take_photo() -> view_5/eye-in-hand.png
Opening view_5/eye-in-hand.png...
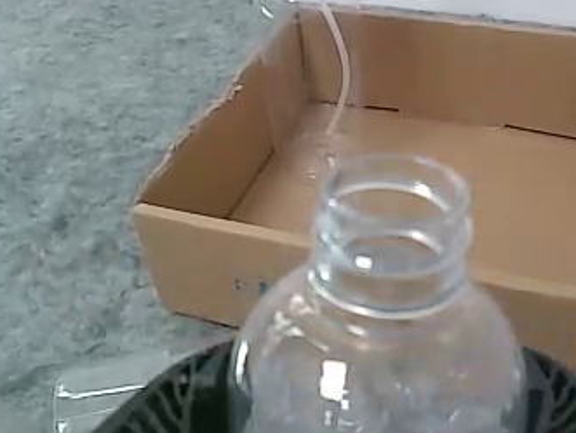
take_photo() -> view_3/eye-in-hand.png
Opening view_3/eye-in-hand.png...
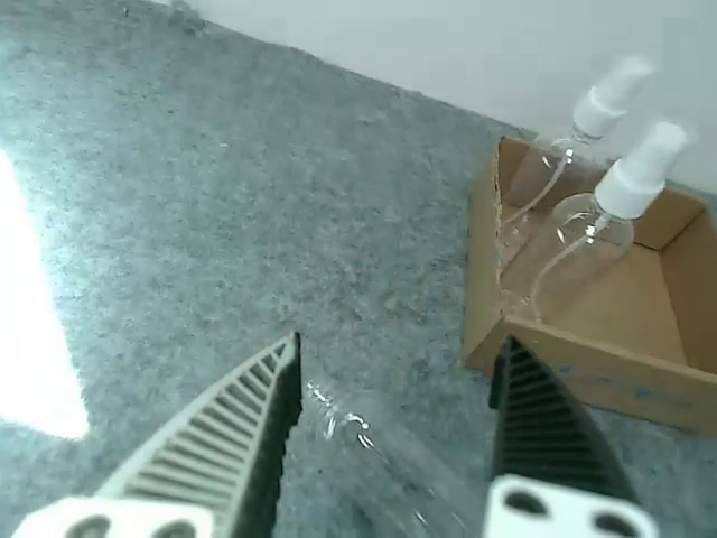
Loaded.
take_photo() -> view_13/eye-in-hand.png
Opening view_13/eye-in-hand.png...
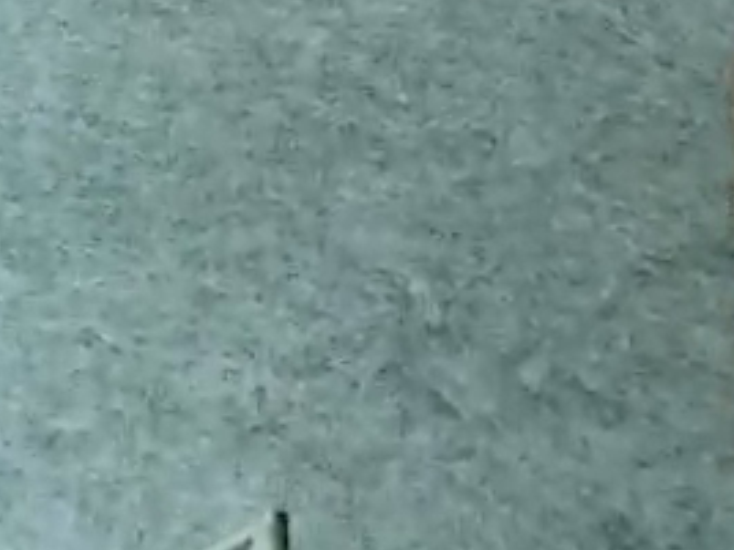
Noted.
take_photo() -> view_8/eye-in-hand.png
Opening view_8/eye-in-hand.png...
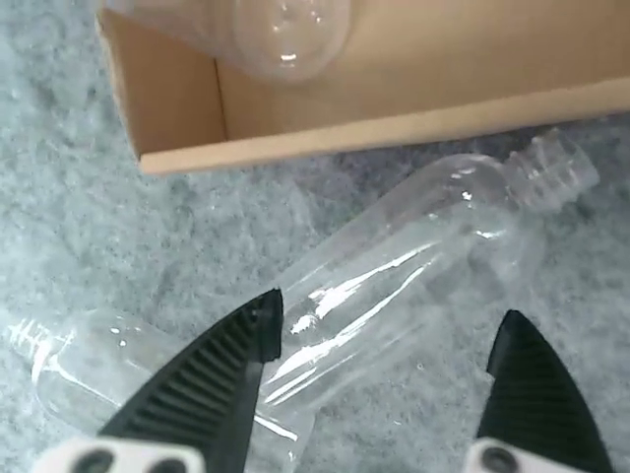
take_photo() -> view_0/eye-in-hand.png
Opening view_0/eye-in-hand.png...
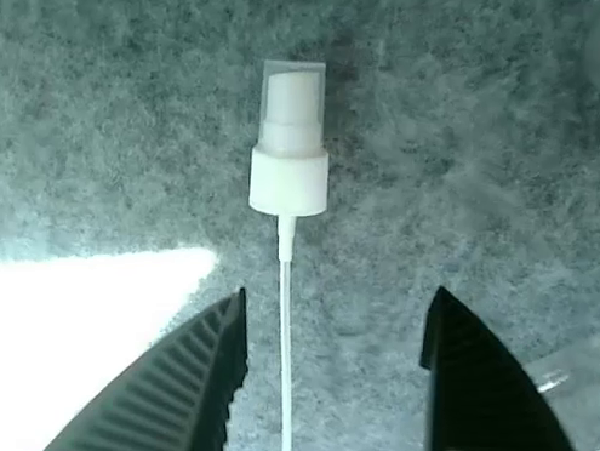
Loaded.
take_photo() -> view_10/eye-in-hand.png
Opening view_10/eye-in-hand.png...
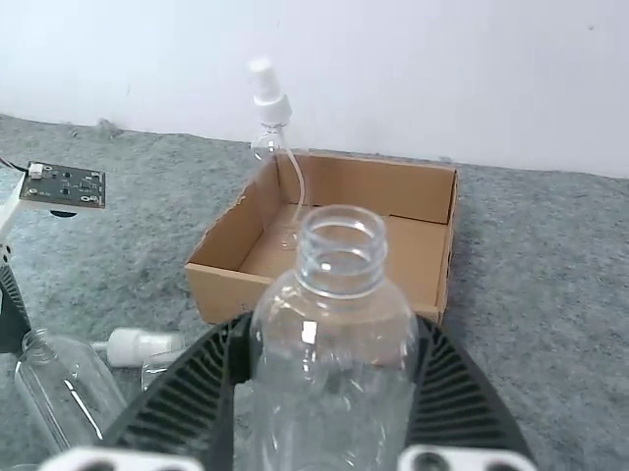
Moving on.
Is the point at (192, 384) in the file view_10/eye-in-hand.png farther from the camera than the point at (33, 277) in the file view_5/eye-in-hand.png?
nope
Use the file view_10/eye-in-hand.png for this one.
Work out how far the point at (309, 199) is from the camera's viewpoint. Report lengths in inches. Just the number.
15.5
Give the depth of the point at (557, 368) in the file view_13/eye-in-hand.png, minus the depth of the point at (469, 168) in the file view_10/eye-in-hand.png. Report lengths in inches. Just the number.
-5.2
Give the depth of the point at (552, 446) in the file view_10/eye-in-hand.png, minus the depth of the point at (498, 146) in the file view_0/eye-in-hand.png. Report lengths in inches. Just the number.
3.0
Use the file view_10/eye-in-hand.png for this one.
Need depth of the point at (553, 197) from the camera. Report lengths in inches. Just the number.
16.2
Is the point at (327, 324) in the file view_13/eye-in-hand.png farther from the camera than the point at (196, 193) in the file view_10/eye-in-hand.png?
nope
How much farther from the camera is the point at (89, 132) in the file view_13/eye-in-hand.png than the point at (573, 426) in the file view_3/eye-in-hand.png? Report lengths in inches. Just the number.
9.8
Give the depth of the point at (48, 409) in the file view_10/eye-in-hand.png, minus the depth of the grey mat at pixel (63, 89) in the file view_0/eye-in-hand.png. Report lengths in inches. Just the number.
4.3
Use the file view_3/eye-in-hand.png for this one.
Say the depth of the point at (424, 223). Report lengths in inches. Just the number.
15.9
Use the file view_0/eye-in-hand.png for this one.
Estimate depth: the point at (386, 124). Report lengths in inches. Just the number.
6.5
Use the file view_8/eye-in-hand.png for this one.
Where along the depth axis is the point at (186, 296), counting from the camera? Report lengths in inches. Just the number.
6.8
